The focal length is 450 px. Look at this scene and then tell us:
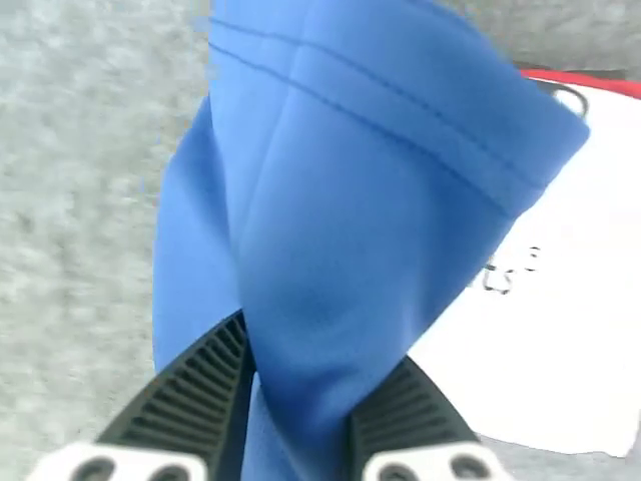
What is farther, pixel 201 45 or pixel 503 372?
pixel 201 45

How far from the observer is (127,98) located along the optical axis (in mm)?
246

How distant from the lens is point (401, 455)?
76 millimetres

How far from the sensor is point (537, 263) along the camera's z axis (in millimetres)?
209

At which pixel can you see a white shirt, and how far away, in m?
[561,332], 0.207 m

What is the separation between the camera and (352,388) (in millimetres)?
98

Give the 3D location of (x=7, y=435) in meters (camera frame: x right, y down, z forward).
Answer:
(-0.190, 0.115, 0.264)

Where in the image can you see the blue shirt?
(371, 200)

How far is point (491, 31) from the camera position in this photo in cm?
25.1

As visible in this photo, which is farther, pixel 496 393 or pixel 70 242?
pixel 70 242

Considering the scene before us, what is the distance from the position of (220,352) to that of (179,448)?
2.8cm

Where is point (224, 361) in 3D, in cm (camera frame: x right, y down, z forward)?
(-2.4, 2.7, 10.3)

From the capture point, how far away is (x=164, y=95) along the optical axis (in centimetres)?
24.6

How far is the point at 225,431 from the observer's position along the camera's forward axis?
8.5 centimetres

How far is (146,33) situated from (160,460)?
23.5cm

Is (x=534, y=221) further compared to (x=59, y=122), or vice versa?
(x=59, y=122)

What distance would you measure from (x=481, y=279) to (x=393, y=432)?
0.14 m

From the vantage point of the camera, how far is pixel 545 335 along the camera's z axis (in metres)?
0.21
